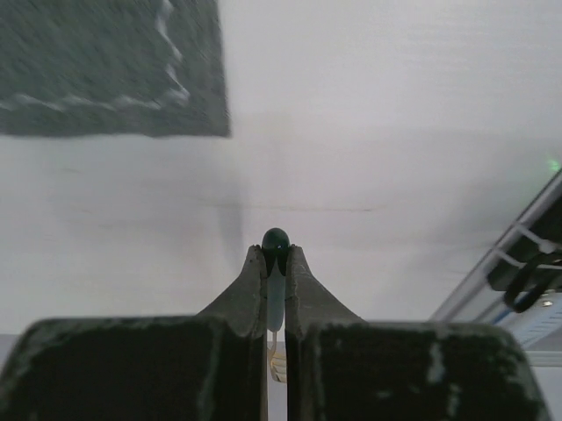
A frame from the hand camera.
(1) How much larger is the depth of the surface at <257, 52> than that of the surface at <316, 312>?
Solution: about 5.6 centimetres
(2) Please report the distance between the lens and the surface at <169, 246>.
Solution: about 23.8 centimetres
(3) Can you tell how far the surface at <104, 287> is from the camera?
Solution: about 28.5 centimetres
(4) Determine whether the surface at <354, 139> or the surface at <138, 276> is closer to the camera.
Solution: the surface at <354, 139>
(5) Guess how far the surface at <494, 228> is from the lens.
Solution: about 22.0 centimetres
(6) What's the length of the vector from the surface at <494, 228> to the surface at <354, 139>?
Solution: about 12.5 centimetres
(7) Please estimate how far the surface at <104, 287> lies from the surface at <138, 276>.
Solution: about 4.0 centimetres
